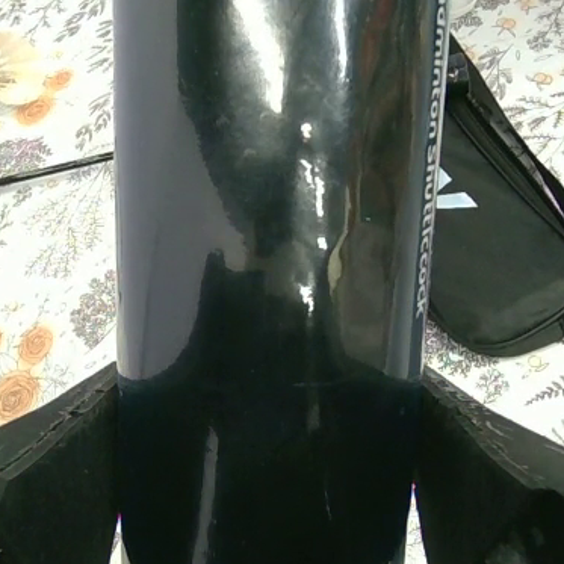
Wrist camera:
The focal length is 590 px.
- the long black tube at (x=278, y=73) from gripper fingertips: 8 cm
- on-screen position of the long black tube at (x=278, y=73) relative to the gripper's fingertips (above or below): above
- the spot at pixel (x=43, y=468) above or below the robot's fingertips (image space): below
